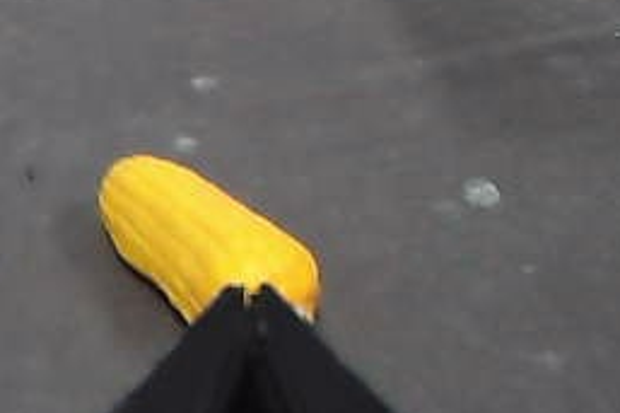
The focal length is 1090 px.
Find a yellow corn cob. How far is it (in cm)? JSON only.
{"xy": [199, 245], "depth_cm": 39.8}
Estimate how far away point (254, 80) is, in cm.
61.0
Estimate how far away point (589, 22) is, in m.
0.644
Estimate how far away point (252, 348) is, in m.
0.111
